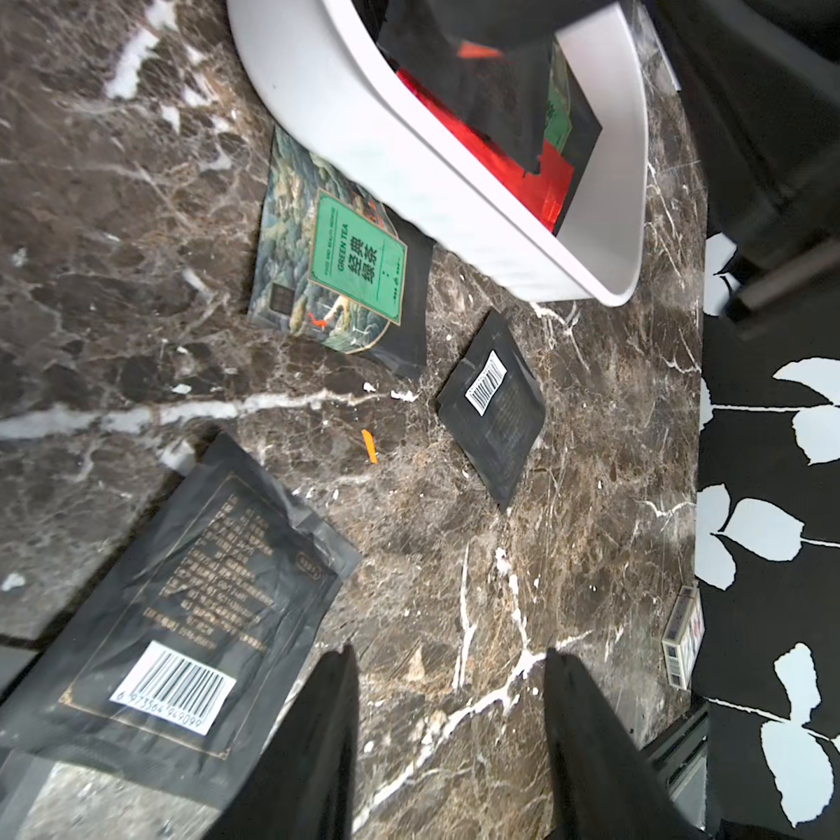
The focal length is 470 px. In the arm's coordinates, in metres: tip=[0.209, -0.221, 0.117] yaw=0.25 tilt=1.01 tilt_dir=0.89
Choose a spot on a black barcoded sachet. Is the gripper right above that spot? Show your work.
Black barcoded sachet: at (180, 619)
Where the gripper would land: (225, 582)
Offset right in the image ≈ -0.013 m
Offset up in the image ≈ -0.008 m
Image right, in the arm's axes = (cos(yaw), sin(yaw)) = (cos(0.25), sin(0.25)) = (0.969, 0.247)
Image up, in the arm's axes = (-sin(yaw), cos(yaw)) = (-0.247, 0.969)
Move = offset right · image right + offset up · image up = -0.013 · (0.969, 0.247) + (-0.008) · (-0.247, 0.969) = (-0.011, -0.011) m
Target = tip + move = (0.209, -0.221) + (-0.011, -0.011) = (0.198, -0.232) m
Distance to move = √((-0.011)² + (-0.011)²) = 0.016 m
Lined up (within 0.02 m)? 0.016 < 0.02, so yes
